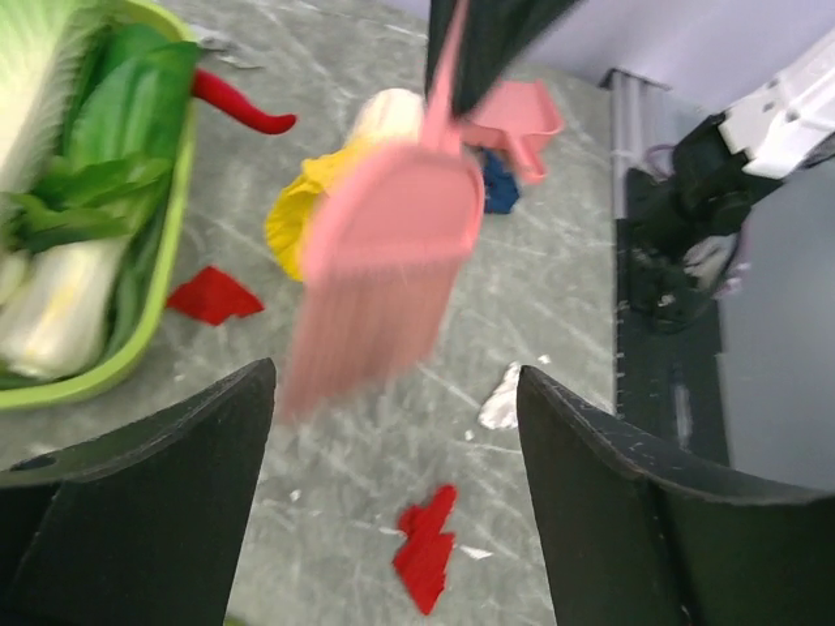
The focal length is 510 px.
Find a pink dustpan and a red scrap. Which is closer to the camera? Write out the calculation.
Pink dustpan: pixel (517, 118), depth ≈ 60.4 cm
Red scrap: pixel (422, 560), depth ≈ 36.1 cm
Depths: 36.1 < 60.4
Answer: red scrap
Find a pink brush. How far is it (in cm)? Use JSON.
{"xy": [393, 235], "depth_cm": 20.0}
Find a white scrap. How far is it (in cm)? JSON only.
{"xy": [497, 416], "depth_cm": 41.6}
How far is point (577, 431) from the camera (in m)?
0.096
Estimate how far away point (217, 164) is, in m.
0.467
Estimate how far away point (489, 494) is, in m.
0.398
